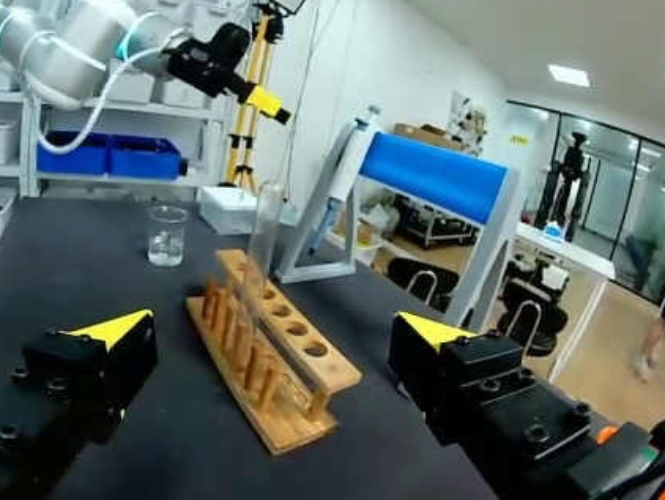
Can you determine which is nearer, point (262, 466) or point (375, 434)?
point (262, 466)

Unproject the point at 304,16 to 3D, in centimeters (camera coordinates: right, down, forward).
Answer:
(-16.3, -193.7, 228.7)

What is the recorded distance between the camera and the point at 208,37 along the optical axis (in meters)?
1.518

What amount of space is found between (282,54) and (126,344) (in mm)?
2778

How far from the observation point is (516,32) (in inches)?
109.76

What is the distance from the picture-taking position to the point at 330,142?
3025 millimetres

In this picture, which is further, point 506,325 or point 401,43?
point 401,43

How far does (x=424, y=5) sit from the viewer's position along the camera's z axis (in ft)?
9.399

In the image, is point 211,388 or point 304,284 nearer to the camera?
point 211,388

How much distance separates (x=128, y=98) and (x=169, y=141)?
639mm

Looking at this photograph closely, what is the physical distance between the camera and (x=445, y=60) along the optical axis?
143.27 inches

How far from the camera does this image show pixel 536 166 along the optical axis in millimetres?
4956

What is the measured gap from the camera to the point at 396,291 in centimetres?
61.5

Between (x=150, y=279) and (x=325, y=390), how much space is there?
330mm

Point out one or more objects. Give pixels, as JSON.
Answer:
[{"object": "rack", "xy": [270, 360]}]

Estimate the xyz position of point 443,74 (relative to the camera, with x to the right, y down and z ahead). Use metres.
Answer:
(1.528, -2.164, 3.708)

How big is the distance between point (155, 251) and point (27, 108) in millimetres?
1569

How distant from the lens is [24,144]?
1119 millimetres
